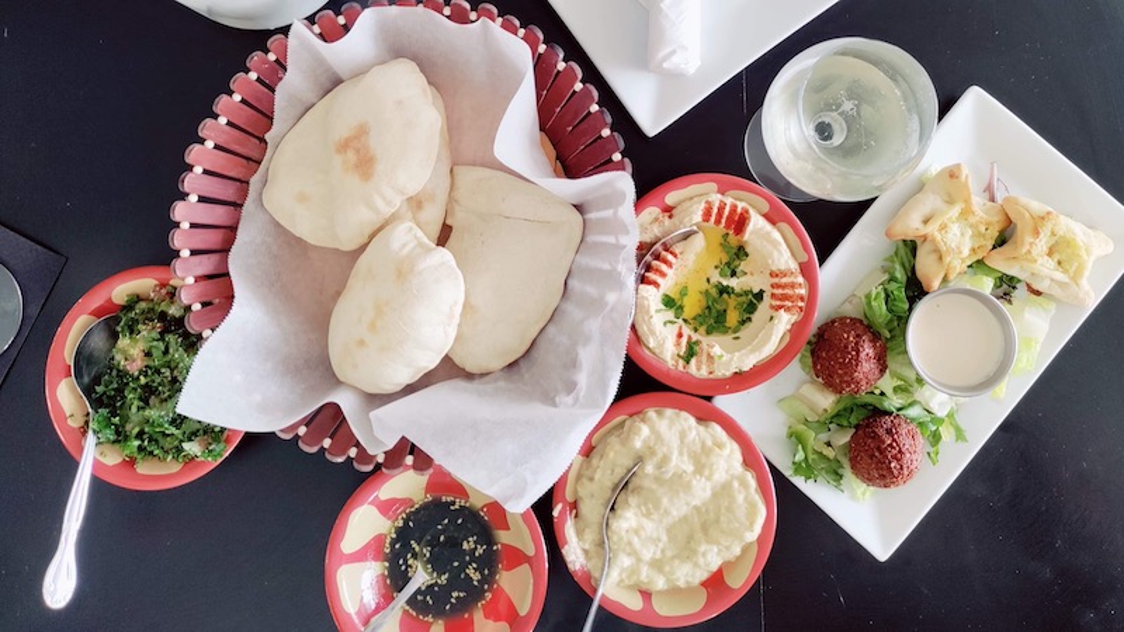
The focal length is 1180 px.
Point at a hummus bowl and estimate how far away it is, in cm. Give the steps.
Position in the image: (743, 280)
Edges: (715, 392), (729, 176)
Size in pixels = √((729 - 715)² + (392 - 176)²) = 216 px
Actual size ≈ 14.4 cm
Depth = focal length × actual size / size in pixels = 1180 × 14.4 / 216 = 78.7 cm
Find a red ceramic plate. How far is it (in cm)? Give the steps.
Position in the image: (75, 406)
Edges: (86, 294), (134, 488)
Size in pixels = √((134 - 86)² + (488 - 294)²) = 200 px
Actual size ≈ 12.5 cm
Depth = focal length × actual size / size in pixels = 1180 × 12.5 / 200 = 73.8 cm
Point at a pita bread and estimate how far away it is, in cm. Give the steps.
Position in the image: (506, 263)
Edges: (498, 370), (513, 176)
Size in pixels = √((513 - 498)² + (370 - 176)²) = 195 px
Actual size ≈ 11.5 cm
Depth = focal length × actual size / size in pixels = 1180 × 11.5 / 195 = 69.6 cm
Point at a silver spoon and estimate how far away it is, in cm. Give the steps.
Position in the image: (80, 489)
Edges: (58, 607), (103, 318)
Size in pixels = √((103 - 58)² + (607 - 318)²) = 292 px
Actual size ≈ 18.1 cm
Depth = focal length × actual size / size in pixels = 1180 × 18.1 / 292 = 73.1 cm
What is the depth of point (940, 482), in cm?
82.0
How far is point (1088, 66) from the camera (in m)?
0.843
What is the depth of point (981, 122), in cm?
82.8
